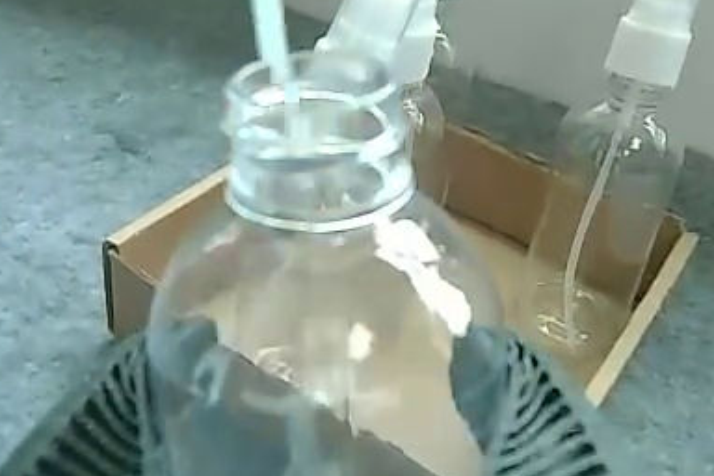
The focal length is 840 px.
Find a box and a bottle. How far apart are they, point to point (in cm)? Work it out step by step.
Box: pixel (499, 183), depth ~ 35.4 cm
Bottle: pixel (614, 158), depth ~ 27.2 cm
Difference across the image ~ 2.5 cm
Depth difference = 35.4 - 27.2 = 8.2 cm
Distance = sqrt(difference across the image**2 + depth difference**2) = sqrt(2.5**2 + 8.2**2) = 8.6 cm
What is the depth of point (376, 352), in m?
0.098
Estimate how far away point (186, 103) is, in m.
0.425
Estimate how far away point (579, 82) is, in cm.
46.1
